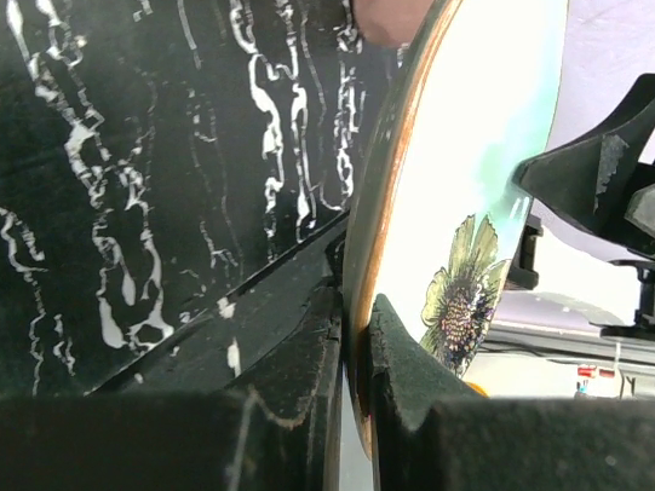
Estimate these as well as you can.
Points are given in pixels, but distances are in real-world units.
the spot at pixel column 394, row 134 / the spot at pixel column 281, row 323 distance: 29.0 centimetres
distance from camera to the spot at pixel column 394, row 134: 10.5 centimetres
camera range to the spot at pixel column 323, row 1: 39.6 centimetres
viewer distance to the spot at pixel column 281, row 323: 38.0 centimetres
